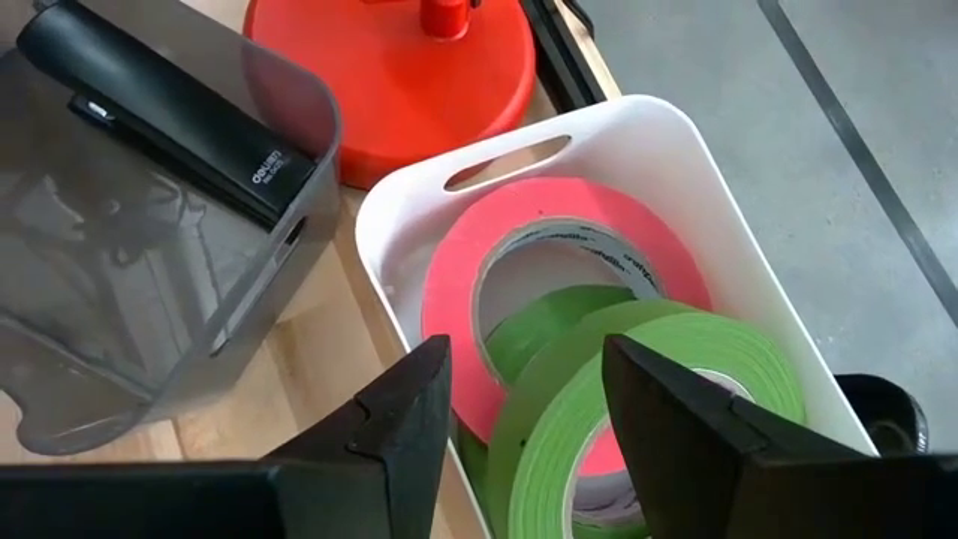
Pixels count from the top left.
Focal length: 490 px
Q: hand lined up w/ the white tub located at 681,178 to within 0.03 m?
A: No.
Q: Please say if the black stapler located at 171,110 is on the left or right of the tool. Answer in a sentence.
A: Horizontally, the black stapler located at 171,110 is offset from the gripper to the left.
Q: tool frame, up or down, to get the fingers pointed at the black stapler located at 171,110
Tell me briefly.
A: It's up in the gripper's frame.
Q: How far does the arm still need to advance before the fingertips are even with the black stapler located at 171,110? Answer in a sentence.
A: The black stapler located at 171,110 lies ahead of the gripper tips, along the gripper axis, by 10.2 cm.
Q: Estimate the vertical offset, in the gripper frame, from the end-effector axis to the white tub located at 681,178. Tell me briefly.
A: Move 2.0 cm up.
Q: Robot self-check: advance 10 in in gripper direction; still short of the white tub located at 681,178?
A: No.
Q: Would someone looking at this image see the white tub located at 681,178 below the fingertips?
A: No.
